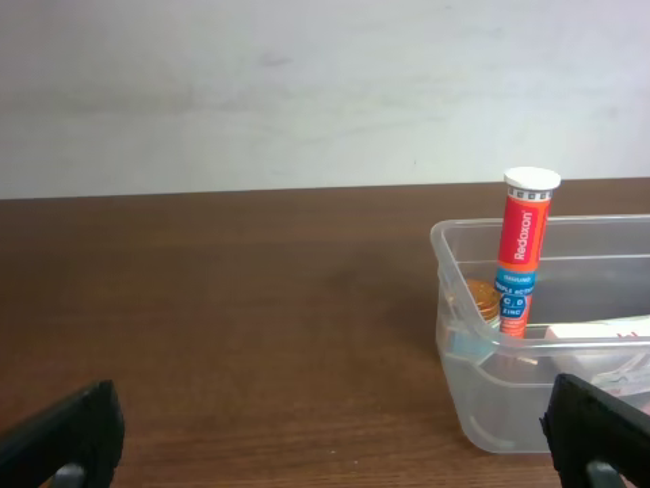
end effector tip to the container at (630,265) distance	12.5 inches
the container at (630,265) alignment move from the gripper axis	right by 8.6 inches, down by 3.3 inches
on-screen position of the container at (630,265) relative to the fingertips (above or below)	above
